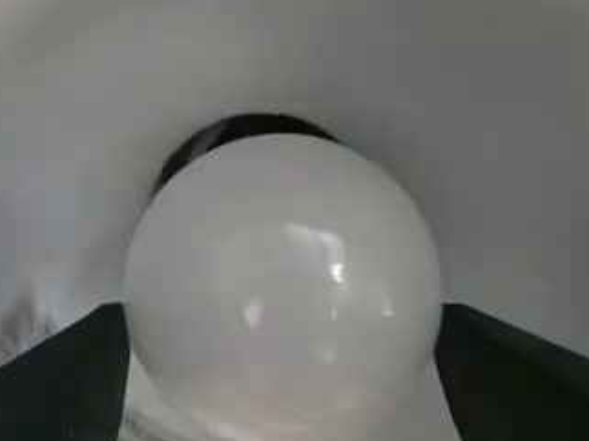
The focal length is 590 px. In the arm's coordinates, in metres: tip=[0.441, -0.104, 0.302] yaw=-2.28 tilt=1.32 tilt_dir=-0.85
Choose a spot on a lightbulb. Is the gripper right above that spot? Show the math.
Lightbulb: at (279, 294)
Going straight down, the gripper lands at: (288, 329)
Offset right in the image ~ -0.010 m
Offset up in the image ~ -0.007 m, ignoring height (the point only appears above the landing spot because of the viewpoint)
Image right, in the arm's axes = (cos(yaw), sin(yaw)) = (cos(-2.28), sin(-2.28)) = (-0.651, -0.759)
Image up, in the arm's axes = (-sin(yaw), cos(yaw)) = (0.759, -0.651)
Move = offset right * image right + offset up * image up = -0.010 * (-0.651, -0.759) + (-0.007) * (0.759, -0.651) = (0.001, 0.012) m
Goal = tip + move = (0.441, -0.104) + (0.001, 0.012) = (0.442, -0.092) m
Length of the move = sqrt(0.001**2 + 0.012**2) = 0.012 m
Lined up (within 0.02 m)? 0.012 < 0.02, so yes
